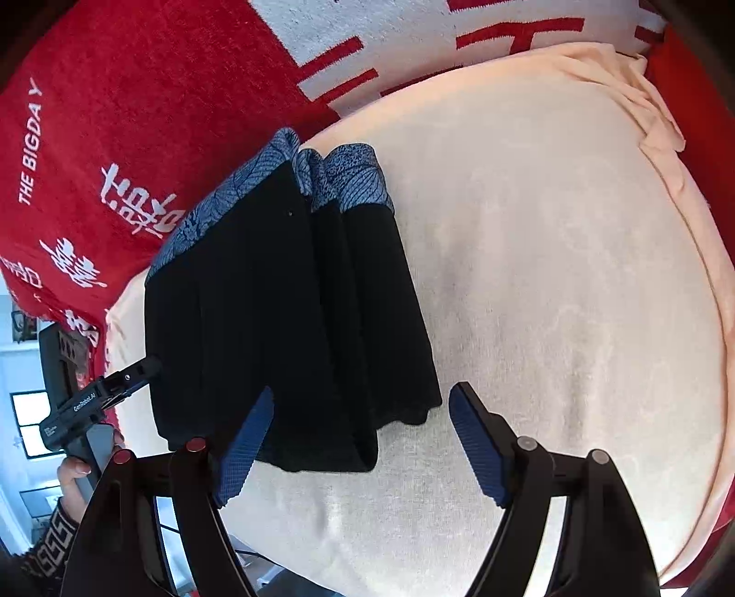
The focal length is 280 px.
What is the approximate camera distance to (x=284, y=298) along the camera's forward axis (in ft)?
0.45

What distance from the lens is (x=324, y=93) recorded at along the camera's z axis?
171 millimetres

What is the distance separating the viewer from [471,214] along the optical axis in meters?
0.16

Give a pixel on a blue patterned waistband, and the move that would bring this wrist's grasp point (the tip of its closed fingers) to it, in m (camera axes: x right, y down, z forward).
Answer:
(348,183), offset (-0.008, -0.112, 0.023)

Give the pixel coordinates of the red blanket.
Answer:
(115, 115)

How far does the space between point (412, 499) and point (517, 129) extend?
0.854 feet

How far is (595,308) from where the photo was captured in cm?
11.6

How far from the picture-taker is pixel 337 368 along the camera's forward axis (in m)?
0.13

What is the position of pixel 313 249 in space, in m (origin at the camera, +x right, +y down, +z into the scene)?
(-0.023, -0.031, 0.135)

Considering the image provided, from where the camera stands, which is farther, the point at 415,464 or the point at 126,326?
the point at 126,326

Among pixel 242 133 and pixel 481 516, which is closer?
pixel 481 516

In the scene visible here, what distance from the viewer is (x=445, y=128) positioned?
6.47 inches

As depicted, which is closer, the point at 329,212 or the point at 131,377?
the point at 329,212

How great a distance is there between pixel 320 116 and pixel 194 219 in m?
0.14

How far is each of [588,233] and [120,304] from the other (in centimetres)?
85.6

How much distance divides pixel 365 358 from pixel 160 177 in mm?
284

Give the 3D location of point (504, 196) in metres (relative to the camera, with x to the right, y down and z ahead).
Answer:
(0.087, -0.071, 0.146)

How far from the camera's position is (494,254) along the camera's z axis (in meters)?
0.15

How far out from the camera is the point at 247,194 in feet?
0.51
